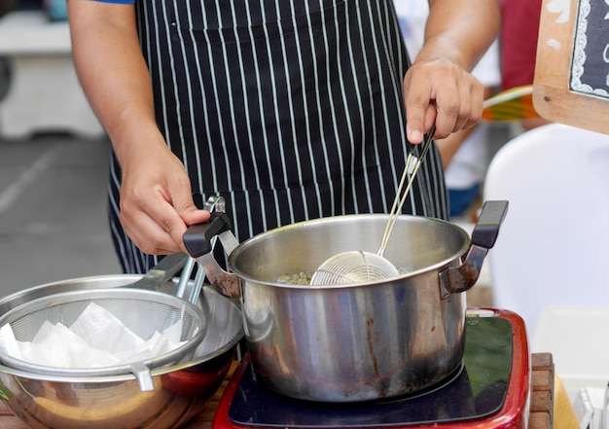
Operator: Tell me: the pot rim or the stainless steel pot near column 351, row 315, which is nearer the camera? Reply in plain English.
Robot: Should be the stainless steel pot.
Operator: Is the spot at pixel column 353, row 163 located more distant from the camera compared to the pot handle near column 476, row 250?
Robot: Yep.
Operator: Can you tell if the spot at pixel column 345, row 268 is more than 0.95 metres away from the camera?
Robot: Yep.
